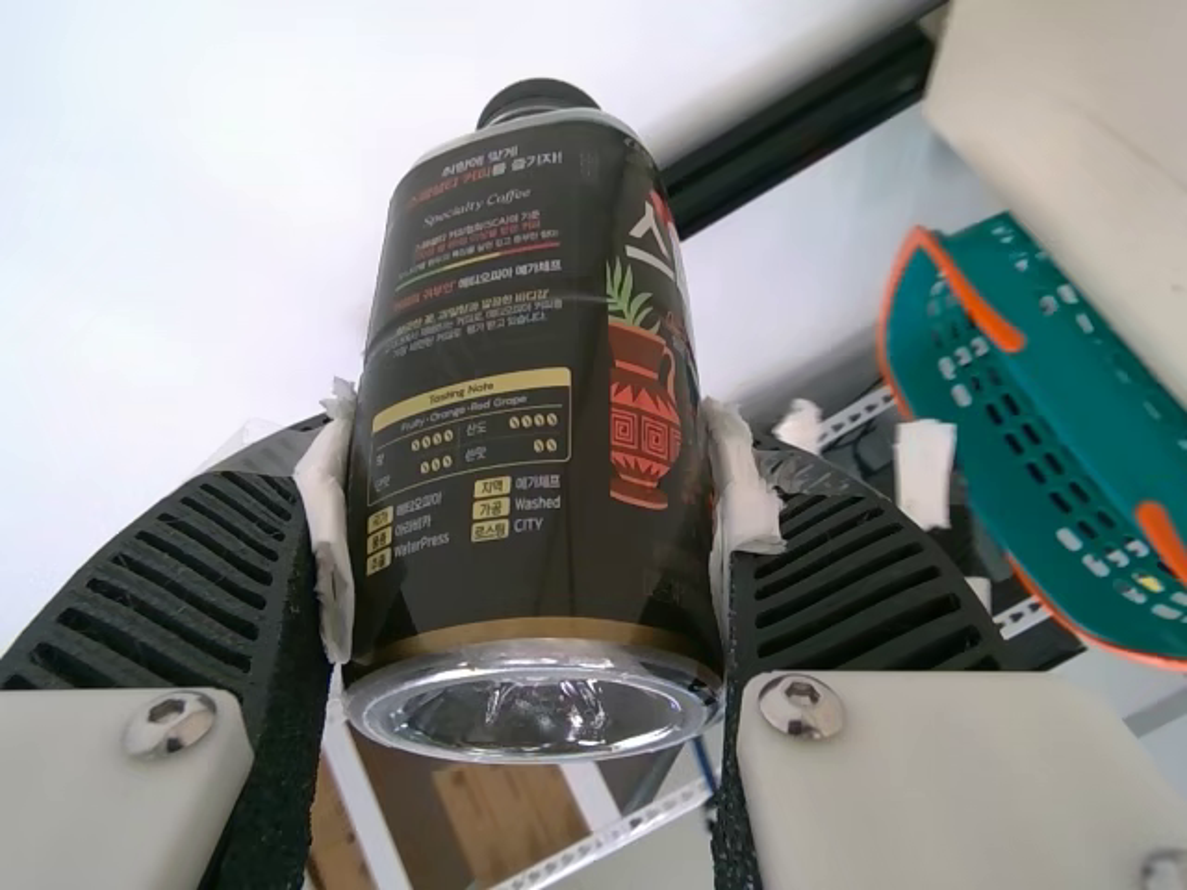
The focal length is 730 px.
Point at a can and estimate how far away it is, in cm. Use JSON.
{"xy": [529, 492], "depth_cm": 9.0}
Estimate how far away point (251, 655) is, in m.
0.075
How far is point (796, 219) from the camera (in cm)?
72.4
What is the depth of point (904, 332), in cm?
73.8
